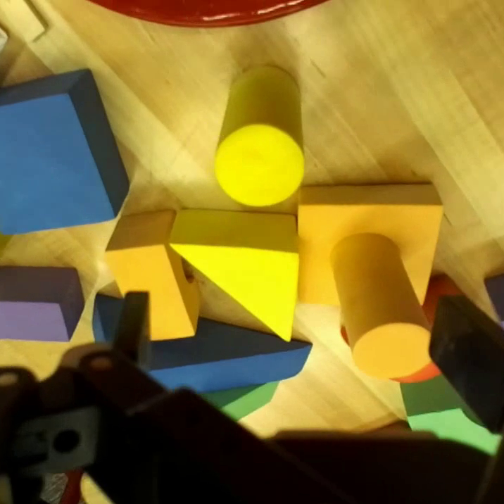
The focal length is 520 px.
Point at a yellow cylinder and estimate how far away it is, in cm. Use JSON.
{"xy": [260, 163], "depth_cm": 21.5}
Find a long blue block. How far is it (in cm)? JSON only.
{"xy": [233, 370], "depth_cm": 36.5}
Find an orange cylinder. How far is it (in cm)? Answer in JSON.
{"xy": [392, 348], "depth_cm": 24.3}
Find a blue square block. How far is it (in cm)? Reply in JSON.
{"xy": [34, 162], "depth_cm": 27.4}
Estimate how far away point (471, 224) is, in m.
0.305
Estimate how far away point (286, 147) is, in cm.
20.9
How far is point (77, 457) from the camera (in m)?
0.114
